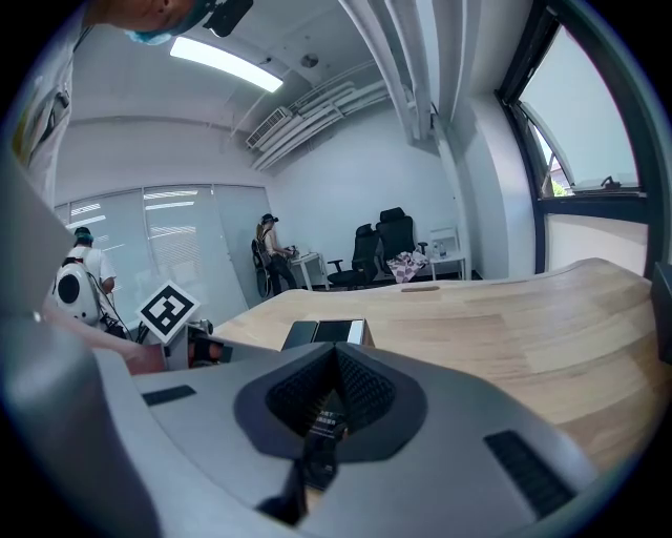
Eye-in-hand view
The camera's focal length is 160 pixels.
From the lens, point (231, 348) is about 16cm away.
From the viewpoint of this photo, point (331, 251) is 291cm away.
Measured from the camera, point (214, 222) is 220cm away.
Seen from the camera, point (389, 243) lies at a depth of 217cm.
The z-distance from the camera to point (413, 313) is 34cm.
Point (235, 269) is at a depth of 245cm.
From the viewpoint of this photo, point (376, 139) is 201cm away.
